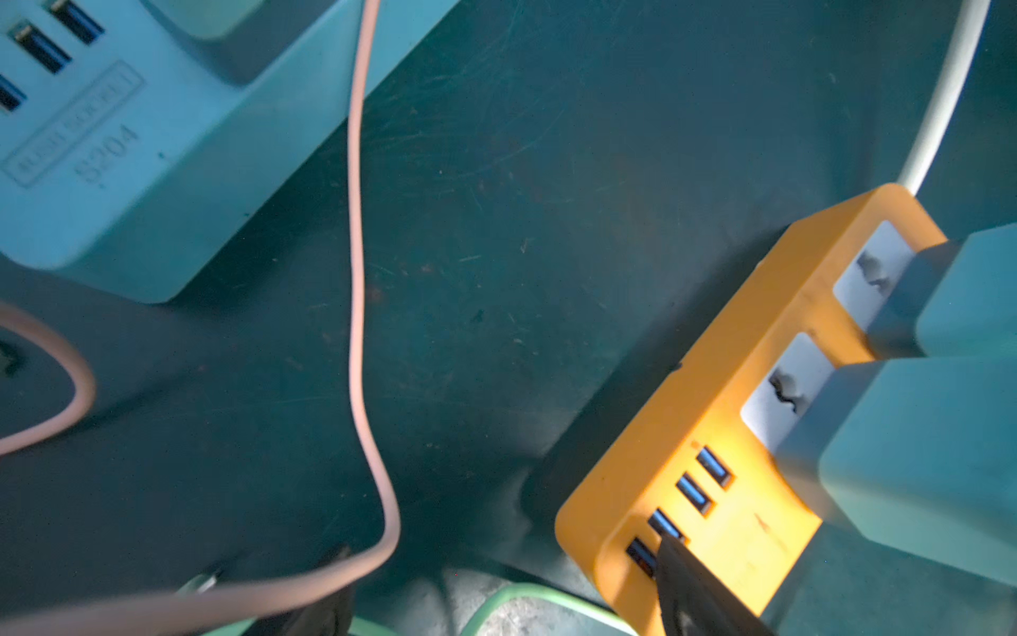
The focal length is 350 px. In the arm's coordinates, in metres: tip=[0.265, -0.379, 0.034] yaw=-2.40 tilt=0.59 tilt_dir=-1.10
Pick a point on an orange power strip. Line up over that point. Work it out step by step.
Orange power strip: at (686, 475)
Going straight down, the gripper lands at: (490, 514)
Offset right in the picture ≈ 0.051 m
Offset up in the picture ≈ 0.016 m
Picture right, in the arm's axes = (cos(yaw), sin(yaw)) = (cos(-2.40), sin(-2.40)) = (-0.737, -0.675)
Picture up, in the arm's axes = (-sin(yaw), cos(yaw)) = (0.675, -0.737)
Move = offset right * picture right + offset up * picture up = 0.051 * (-0.737, -0.675) + 0.016 * (0.675, -0.737) = (-0.027, -0.046) m
Target = tip + move = (0.265, -0.379) + (-0.027, -0.046) = (0.238, -0.425) m
Length of the move = sqrt((-0.027)^2 + (-0.046)^2) = 0.053 m
Lined up before moving (within 0.02 m)? 0.053 >= 0.02, so no
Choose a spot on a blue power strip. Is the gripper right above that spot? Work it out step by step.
Blue power strip: at (146, 153)
Going straight down, the gripper lands at: (490, 514)
Offset right in the picture ≈ -0.083 m
Offset up in the picture ≈ 0.090 m
Picture right, in the arm's axes = (cos(yaw), sin(yaw)) = (cos(-2.40), sin(-2.40)) = (-0.737, -0.675)
Picture up, in the arm's axes = (-sin(yaw), cos(yaw)) = (0.675, -0.737)
Move = offset right * picture right + offset up * picture up = -0.083 * (-0.737, -0.675) + 0.090 * (0.675, -0.737) = (0.122, -0.010) m
Target = tip + move = (0.265, -0.379) + (0.122, -0.010) = (0.387, -0.389) m
Length of the move = sqrt(0.122^2 + (-0.010)^2) = 0.122 m
Lined up (within 0.02 m)? 0.122 >= 0.02, so no
